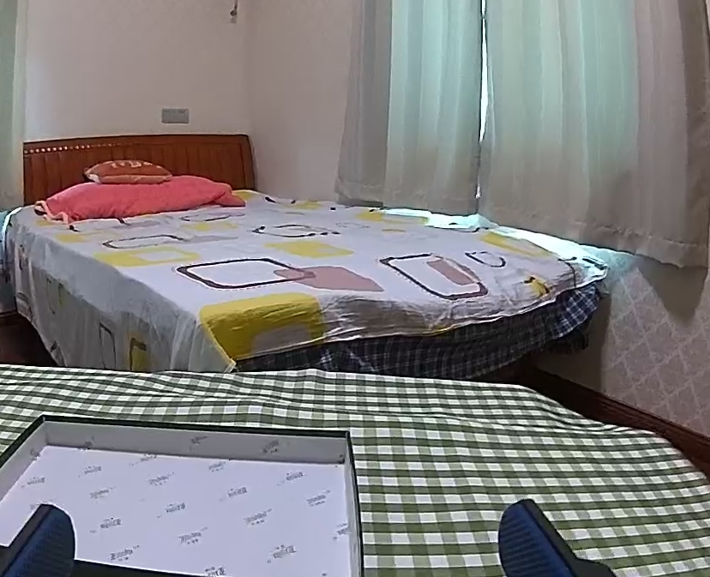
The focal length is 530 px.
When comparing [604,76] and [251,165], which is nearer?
[604,76]

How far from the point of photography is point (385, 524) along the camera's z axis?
1.371 ft

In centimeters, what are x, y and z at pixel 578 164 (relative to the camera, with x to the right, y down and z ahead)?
(76.2, -43.7, 164.1)

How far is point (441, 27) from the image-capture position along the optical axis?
6.422 ft

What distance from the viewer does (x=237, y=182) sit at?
123.03 inches

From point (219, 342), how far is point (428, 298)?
508mm

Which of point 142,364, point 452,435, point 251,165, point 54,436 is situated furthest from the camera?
point 251,165

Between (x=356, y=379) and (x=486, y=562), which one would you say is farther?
(x=356, y=379)

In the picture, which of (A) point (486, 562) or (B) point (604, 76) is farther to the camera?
(B) point (604, 76)

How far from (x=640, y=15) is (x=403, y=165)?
1.181 meters

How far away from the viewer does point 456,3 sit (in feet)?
6.166

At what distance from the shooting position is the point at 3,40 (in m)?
1.930

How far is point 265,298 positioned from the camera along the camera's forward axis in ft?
2.823

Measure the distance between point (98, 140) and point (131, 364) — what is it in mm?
2040

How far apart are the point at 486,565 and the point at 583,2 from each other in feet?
5.925

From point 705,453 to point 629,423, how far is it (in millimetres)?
318

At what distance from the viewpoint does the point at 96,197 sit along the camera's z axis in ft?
7.006

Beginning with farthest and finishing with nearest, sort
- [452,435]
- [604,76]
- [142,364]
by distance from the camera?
[604,76] → [142,364] → [452,435]

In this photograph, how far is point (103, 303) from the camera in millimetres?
1032

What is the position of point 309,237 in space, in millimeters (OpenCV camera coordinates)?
(-131, -153, 1550)

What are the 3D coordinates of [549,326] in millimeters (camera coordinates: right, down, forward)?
(580, 96, 1490)

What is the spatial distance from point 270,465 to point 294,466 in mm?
24

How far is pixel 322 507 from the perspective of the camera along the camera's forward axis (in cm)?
43.4
